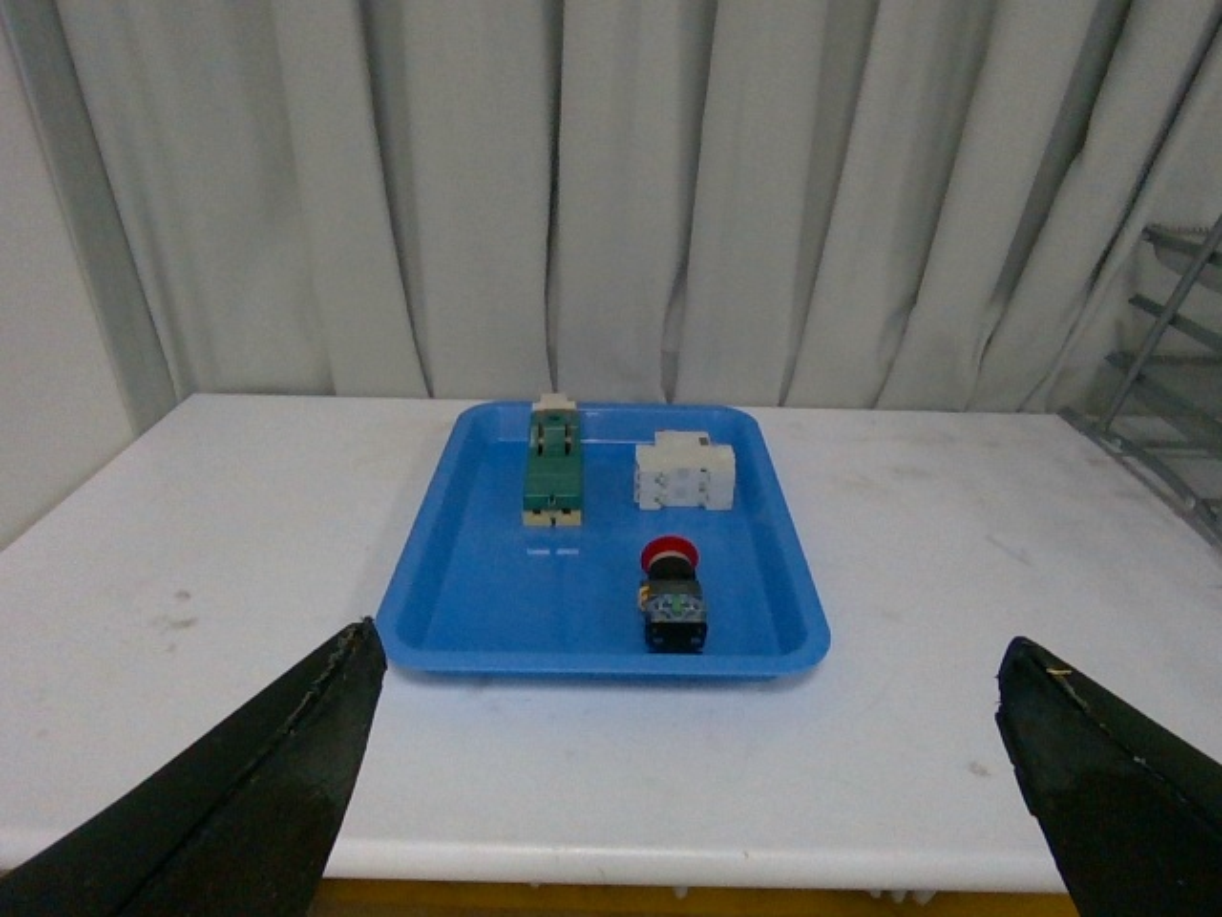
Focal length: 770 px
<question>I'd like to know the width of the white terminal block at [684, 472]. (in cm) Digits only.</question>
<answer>7.4</answer>
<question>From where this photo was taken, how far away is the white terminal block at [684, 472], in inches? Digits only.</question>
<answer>22.9</answer>
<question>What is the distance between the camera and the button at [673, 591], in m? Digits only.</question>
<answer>0.463</answer>
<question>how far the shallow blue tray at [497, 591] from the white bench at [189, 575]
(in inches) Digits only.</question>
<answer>8.4</answer>
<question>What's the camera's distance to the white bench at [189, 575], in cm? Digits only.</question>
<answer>51.8</answer>
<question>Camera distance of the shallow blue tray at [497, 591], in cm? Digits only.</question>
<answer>51.0</answer>
